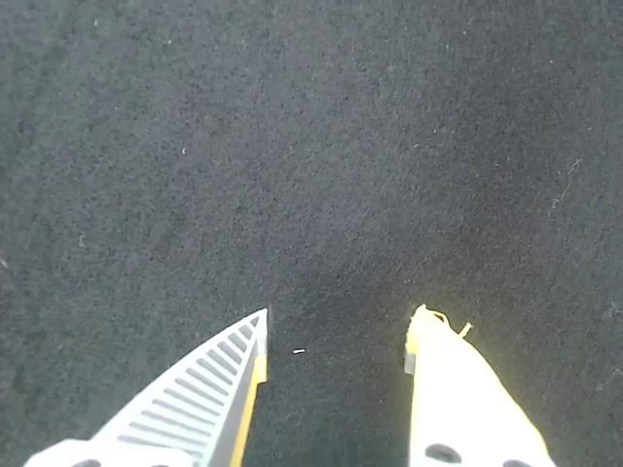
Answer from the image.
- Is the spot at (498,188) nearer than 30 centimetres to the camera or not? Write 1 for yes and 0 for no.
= 1
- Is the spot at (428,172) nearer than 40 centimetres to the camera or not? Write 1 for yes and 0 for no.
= 1
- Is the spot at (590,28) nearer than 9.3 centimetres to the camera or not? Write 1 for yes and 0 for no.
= 0
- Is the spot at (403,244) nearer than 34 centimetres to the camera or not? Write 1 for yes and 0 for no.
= 1
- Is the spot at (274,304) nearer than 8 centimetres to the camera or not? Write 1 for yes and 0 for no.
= 0
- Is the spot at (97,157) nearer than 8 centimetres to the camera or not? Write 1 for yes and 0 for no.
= 0
